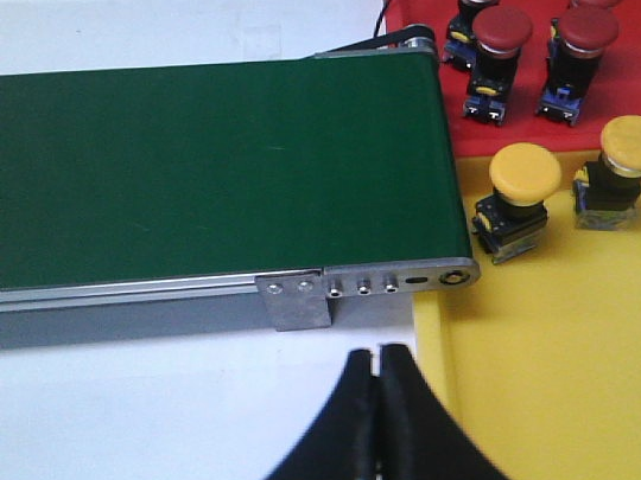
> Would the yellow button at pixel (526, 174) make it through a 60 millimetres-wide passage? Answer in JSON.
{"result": true}
